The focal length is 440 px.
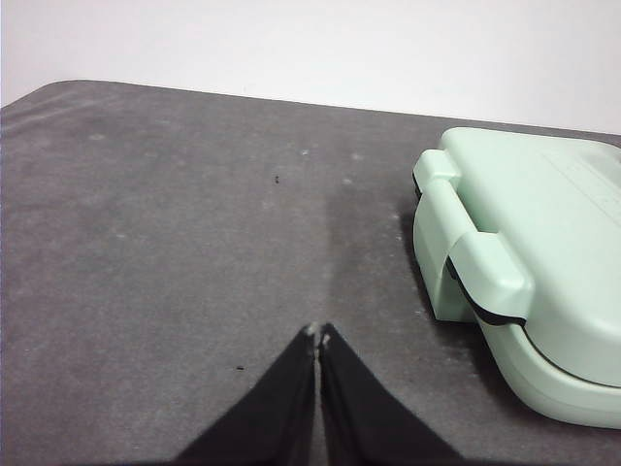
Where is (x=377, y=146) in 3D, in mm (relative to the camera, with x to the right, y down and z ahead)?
(77, -112, 567)

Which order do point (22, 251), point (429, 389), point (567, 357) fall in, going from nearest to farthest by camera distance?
point (567, 357) → point (429, 389) → point (22, 251)

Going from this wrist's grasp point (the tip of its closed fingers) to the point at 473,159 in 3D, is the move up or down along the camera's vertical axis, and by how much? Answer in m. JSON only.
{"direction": "up", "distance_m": 0.085}

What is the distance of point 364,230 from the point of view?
39.2 cm

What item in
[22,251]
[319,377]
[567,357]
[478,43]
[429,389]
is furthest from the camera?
[478,43]

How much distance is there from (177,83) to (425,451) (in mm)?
702

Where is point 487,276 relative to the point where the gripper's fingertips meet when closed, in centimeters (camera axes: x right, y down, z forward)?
(8.5, -0.8, 10.1)

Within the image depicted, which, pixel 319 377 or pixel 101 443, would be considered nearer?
pixel 319 377

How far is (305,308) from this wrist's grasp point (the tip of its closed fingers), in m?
0.179

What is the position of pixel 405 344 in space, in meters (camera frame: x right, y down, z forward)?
(0.056, 0.071, 0.282)

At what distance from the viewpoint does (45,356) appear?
0.808 feet

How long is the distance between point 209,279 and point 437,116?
20.11 inches

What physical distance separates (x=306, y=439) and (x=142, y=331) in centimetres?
19.9

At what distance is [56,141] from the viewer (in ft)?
1.568

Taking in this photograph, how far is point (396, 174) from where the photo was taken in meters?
0.499

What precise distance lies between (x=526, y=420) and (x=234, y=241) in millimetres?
235

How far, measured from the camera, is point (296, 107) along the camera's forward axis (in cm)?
66.7

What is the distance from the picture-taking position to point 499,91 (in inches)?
27.29

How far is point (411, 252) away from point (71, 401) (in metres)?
0.260

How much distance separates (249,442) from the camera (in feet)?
0.229

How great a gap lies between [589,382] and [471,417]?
0.066 metres

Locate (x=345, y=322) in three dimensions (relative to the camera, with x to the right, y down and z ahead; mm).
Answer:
(19, 60, 293)

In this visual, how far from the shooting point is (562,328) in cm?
19.7

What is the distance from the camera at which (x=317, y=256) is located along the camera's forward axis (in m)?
0.352

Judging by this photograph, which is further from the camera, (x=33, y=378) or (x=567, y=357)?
(x=33, y=378)

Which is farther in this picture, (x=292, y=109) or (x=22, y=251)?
(x=292, y=109)

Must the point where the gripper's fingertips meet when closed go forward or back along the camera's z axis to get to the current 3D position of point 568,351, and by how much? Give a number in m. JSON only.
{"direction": "forward", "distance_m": 0.074}
